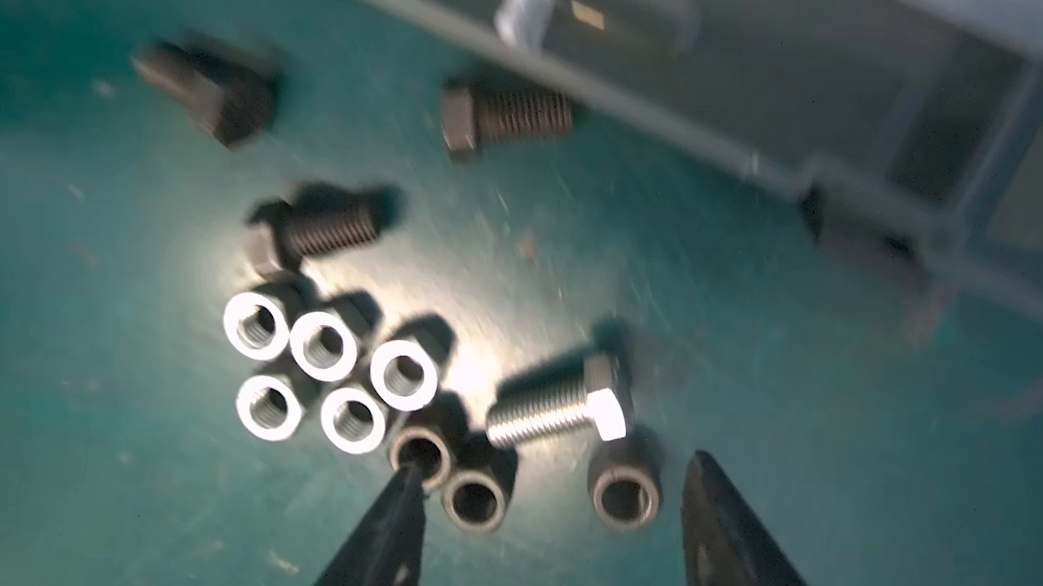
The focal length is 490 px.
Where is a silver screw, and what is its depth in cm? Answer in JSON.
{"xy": [579, 403], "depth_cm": 16.2}
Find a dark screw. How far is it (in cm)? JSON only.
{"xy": [512, 115], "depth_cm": 15.3}
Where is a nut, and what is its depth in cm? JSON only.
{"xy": [332, 330], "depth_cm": 18.4}
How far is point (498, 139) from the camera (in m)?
0.16
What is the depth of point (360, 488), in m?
0.19
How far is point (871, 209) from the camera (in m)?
0.12
